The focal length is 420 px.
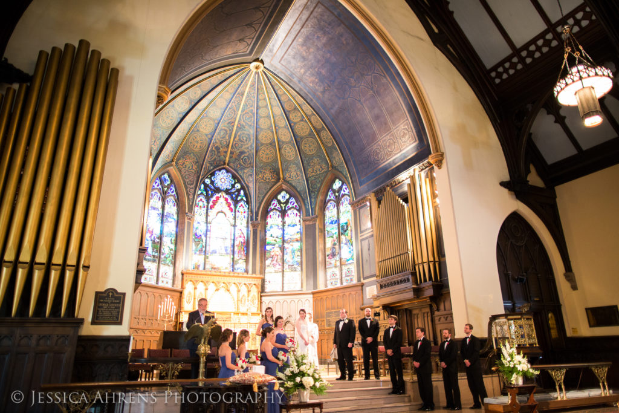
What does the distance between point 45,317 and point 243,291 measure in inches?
387

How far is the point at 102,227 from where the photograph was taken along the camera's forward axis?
595 centimetres

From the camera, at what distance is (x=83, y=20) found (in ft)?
22.0

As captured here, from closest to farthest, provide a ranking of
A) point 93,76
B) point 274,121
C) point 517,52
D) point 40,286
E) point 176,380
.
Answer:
point 176,380
point 40,286
point 93,76
point 517,52
point 274,121

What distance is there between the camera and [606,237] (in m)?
10.6

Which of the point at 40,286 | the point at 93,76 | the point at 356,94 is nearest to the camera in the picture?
the point at 40,286

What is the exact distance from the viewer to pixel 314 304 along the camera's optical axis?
1498cm

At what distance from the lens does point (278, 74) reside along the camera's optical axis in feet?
44.6

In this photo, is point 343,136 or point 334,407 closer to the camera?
point 334,407

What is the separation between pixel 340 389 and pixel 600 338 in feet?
22.1

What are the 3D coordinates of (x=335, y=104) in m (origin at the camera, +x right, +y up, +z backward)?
(0.83, 3.20, -13.34)

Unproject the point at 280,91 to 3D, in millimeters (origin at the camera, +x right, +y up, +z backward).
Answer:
(-991, 3903, -14336)

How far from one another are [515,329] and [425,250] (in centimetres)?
265

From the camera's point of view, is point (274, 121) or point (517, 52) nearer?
point (517, 52)

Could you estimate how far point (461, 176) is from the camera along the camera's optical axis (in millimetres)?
10133

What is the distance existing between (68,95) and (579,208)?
12.0 meters

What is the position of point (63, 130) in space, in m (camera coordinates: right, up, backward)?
(-3.41, 1.05, -5.88)

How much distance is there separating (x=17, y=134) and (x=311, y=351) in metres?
7.35

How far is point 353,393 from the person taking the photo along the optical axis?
775 cm

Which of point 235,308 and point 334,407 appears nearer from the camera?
point 334,407

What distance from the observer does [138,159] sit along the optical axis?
253 inches

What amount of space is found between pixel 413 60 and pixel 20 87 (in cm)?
841

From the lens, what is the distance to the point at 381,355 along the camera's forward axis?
1129cm
